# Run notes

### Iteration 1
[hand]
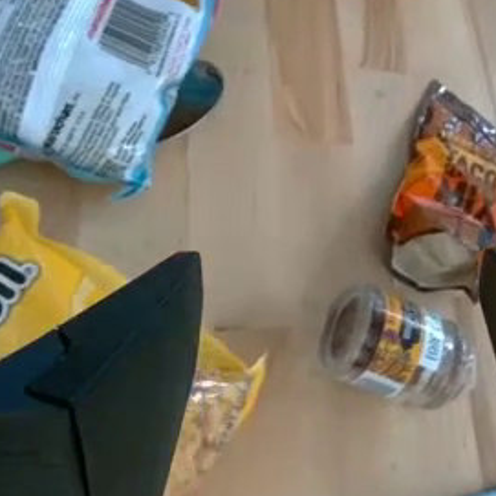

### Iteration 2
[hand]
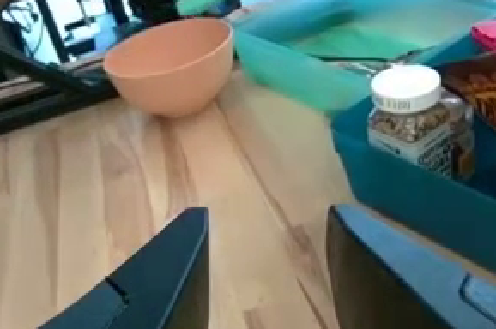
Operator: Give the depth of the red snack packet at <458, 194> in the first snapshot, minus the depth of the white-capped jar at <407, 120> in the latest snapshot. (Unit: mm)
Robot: -68 millimetres
